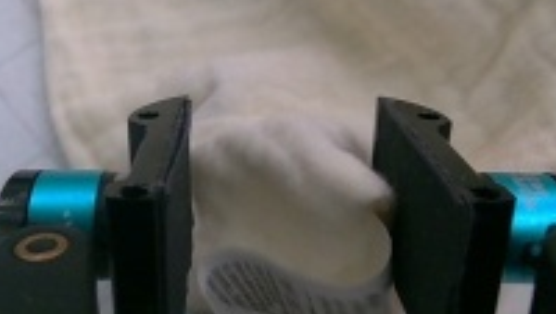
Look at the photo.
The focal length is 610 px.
In this picture, how far from the camera is the surface at 48,259?
Answer:
66 mm.
From the camera's point of view, is the surface at 510,204 or the surface at 326,4 farther away?
Answer:
The surface at 326,4.
which one closer to camera, the surface at 37,43 or the surface at 132,198?
Answer:
The surface at 132,198.
Camera-to-surface at 45,209 range?
Answer:
78 mm.
Let me know the depth of the surface at 418,276.
Answer:
83 mm.
Kindly provide the distance between the surface at 37,43 and the surface at 510,204.
Answer:
109 mm.
The surface at 418,276 from the surface at 326,4, distance?
Answer:
72 mm.
